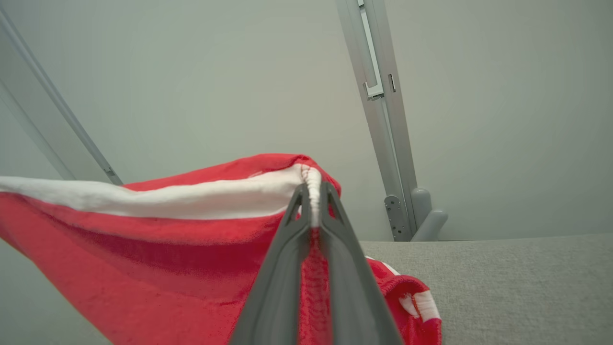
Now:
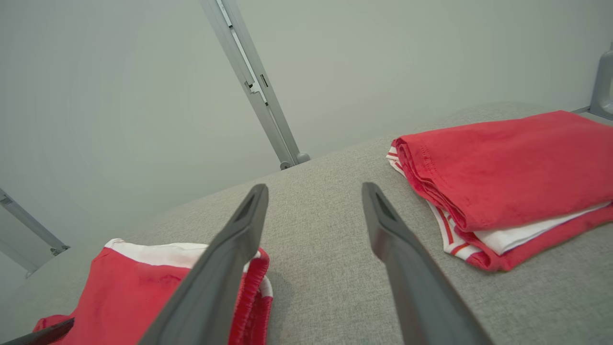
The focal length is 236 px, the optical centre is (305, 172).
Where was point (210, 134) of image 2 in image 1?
[303, 143]
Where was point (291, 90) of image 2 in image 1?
[430, 99]
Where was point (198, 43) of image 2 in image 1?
[311, 24]
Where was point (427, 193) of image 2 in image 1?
out of view
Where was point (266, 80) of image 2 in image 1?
[395, 83]
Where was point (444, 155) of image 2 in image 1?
out of view
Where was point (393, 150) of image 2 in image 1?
out of view
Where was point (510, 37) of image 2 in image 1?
out of view
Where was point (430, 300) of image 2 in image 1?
on the gripper
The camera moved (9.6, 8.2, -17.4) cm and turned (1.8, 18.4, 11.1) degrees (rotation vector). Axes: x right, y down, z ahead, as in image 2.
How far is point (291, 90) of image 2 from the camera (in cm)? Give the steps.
Match in image 1: (430, 99)
Lens distortion: small
Without the rotation = (430, 99) rotated by (-1.8, -18.4, -11.1) degrees = (331, 100)
Disparity in x = 331 - 291 = 40 px
Pixels from centre = 331 - 305 = 26 px
Depth = (focal length × move right - pixels from centre × move ahead) / disparity = (236 × 9.6 - 26 × (-17.4)) / 40 = (2265.6 - (-452.4)) / 40 = 2718 / 40 = 68.0 cm
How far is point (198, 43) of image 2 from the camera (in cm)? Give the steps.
Match in image 1: (311, 24)
Lens distortion: small
Without the rotation = (311, 24) rotated by (-1.8, -18.4, -11.1) degrees = (204, 34)
Disparity in y = 34 - 43 = -9 px, too small to triangulate
Depth ≈ 60.8 cm
